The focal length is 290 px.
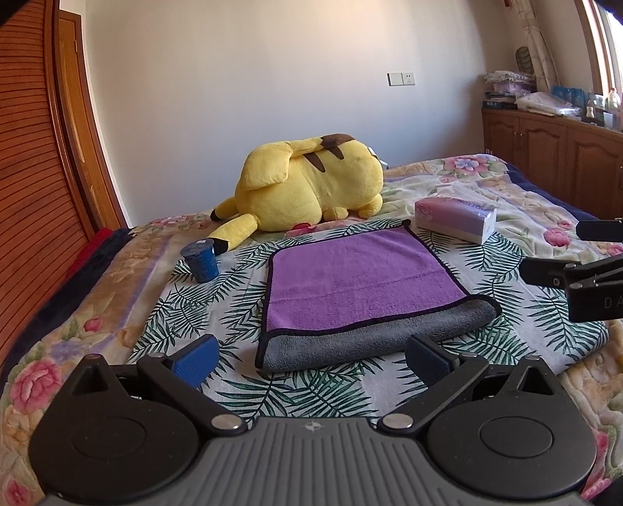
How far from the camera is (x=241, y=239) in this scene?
0.650 metres

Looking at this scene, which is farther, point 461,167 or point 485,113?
point 485,113

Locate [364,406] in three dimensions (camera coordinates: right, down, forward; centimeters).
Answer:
(4.8, 13.1, 25.4)

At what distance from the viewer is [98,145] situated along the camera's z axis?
52.22 inches

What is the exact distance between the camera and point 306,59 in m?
1.329

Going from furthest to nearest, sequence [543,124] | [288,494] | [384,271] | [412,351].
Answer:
[543,124] > [384,271] > [412,351] > [288,494]

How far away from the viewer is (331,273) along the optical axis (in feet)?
1.534

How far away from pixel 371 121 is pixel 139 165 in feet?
4.820

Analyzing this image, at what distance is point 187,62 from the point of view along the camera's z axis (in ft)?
4.080

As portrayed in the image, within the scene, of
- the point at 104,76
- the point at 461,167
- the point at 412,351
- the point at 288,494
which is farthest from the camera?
the point at 104,76

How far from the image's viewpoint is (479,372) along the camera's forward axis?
78 mm

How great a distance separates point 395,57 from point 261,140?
96.6 centimetres

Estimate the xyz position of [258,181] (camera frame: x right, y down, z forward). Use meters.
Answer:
(-0.128, -0.202, 0.632)

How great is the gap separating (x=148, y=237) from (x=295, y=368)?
0.712m

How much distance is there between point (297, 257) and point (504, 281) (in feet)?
1.186

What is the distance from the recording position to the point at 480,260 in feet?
1.422

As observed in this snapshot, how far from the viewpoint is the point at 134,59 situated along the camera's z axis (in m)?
1.155

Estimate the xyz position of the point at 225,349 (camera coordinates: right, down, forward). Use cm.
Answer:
(-11.4, 10.2, 34.9)

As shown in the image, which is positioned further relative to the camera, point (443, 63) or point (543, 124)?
point (443, 63)

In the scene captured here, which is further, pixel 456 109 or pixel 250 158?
pixel 456 109

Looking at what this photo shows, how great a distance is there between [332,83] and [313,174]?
1.113 metres

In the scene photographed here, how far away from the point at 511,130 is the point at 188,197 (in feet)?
6.710

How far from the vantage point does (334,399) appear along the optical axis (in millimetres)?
268
